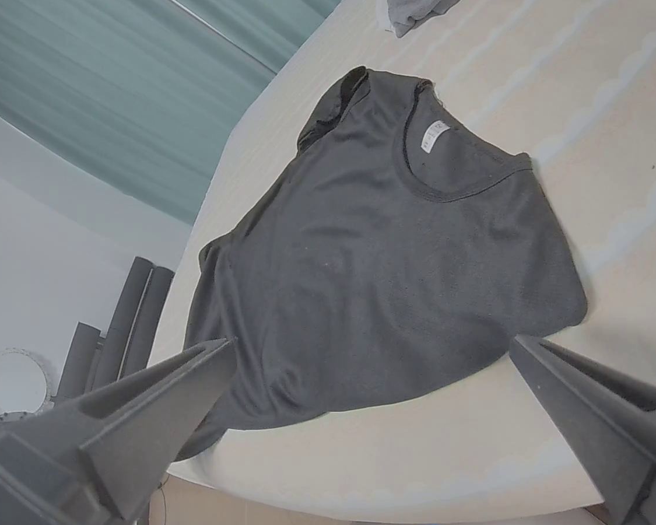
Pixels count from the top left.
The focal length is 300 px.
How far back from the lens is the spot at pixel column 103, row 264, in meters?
about 2.230m

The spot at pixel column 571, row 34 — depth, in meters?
about 0.147m

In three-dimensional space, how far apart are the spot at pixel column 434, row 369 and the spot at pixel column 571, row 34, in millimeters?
about 275mm

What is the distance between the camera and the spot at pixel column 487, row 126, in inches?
about 7.9in

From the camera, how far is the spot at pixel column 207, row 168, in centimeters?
about 211.5cm

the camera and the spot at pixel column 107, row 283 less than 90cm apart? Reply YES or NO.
NO

